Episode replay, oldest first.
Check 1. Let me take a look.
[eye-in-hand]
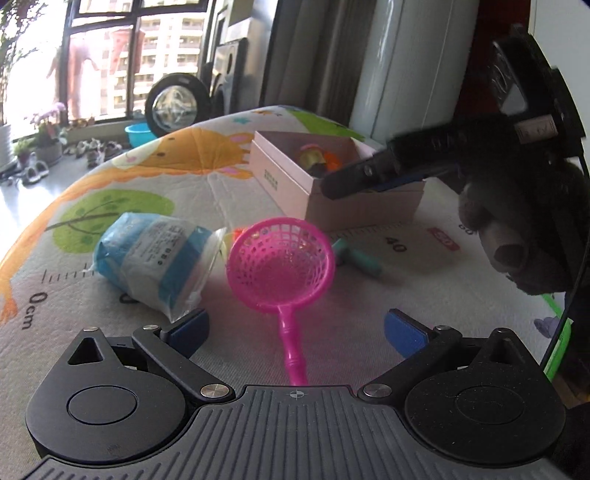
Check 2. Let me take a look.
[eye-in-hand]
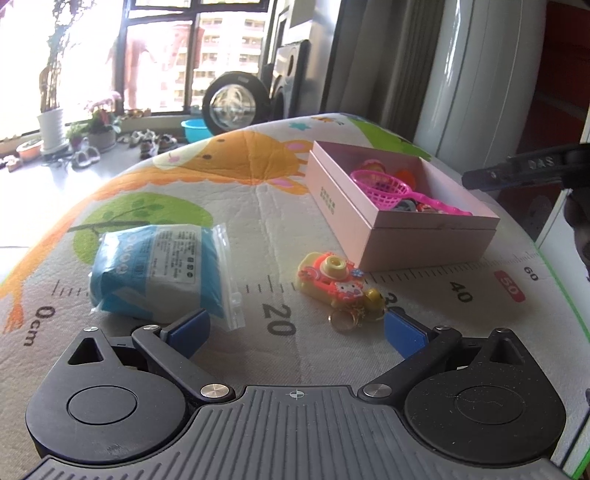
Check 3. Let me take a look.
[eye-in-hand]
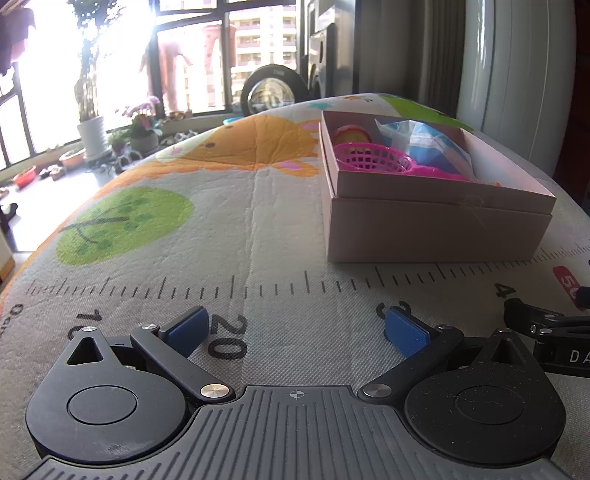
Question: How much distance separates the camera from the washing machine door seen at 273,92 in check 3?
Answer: around 149.2 centimetres

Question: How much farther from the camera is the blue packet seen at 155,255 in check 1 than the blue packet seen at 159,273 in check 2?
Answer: 2.4 centimetres

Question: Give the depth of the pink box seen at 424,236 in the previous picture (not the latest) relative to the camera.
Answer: around 24.2 centimetres

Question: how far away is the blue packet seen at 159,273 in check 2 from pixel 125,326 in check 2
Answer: around 5.4 centimetres

